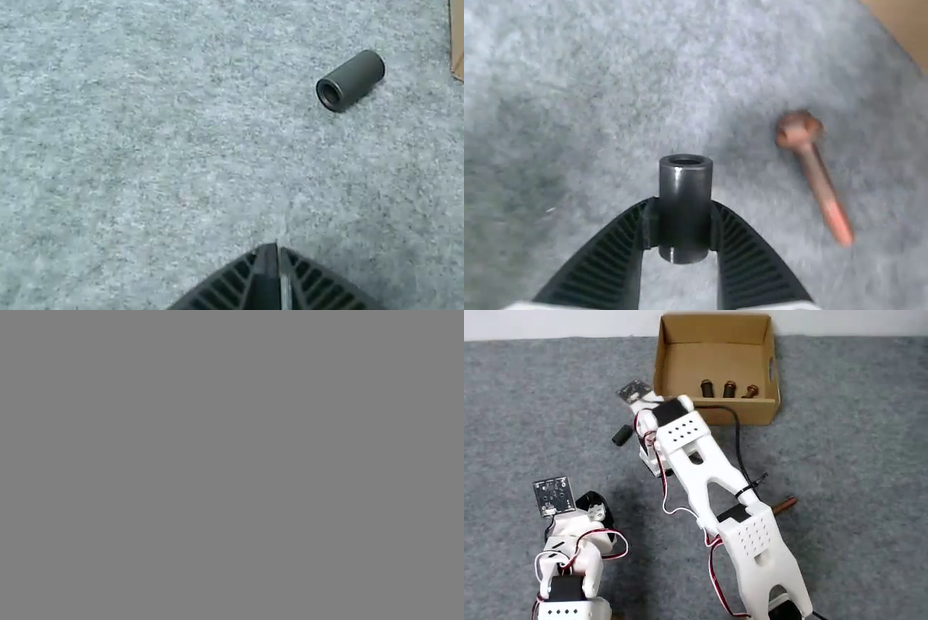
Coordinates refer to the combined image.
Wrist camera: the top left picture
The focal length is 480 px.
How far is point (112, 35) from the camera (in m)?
0.192
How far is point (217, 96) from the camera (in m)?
0.189
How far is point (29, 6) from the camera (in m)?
0.192
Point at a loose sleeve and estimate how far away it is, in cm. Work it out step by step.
Pixel: (351, 80)
Edge pixels: (340, 65), (362, 96)
Size in pixels = √((362 - 340)² + (96 - 65)²) = 38 px
Physical size ≈ 1.5 cm
Distance = focal length · physical size / size in pixels = 480 · 1.5 / 38 = 18.9 cm
